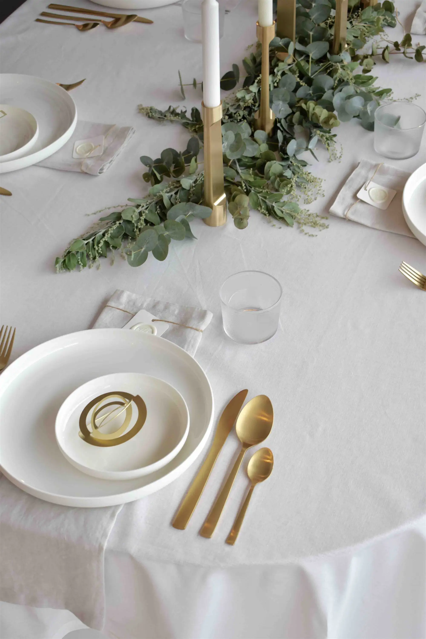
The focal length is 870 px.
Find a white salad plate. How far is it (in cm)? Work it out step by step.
Location: (134, 449)
Edges: (56, 439), (188, 416)
Size in pixels = √((188 − 56)² + (439 − 416)²) = 134 px
Real size ≈ 16.0 cm
Distance from the camera = focal length × real size ÷ size in pixels = 870 × 16.0 ÷ 134 = 103.9 cm
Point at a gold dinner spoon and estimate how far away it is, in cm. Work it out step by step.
Location: (248, 438)
Edges: (205, 535), (265, 395)
Size in pixels = √((265 − 205)² + (535 − 395)²) = 152 px
Real size ≈ 19.0 cm
Distance from the camera = focal length × real size ÷ size in pixels = 870 × 19.0 ÷ 152 = 108.8 cm
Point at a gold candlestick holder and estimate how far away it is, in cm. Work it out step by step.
Location: (214, 166)
Edges: (211, 107), (216, 225)
Size in pixels = √((216 − 211)² + (225 − 107)²) = 118 px
Real size ≈ 17.7 cm
Distance from the camera = focal length × real size ÷ size in pixels = 870 × 17.7 ÷ 118 = 130.5 cm
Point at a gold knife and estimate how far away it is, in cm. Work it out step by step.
Location: (209, 461)
Edges: (178, 529), (246, 388)
Size in pixels = √((246 − 178)² + (529 − 388)²) = 157 px
Real size ≈ 18.8 cm
Distance from the camera = focal length × real size ÷ size in pixels = 870 × 18.8 ÷ 157 = 104.2 cm
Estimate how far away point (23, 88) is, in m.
1.655
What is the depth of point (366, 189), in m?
1.397
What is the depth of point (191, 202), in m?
1.368
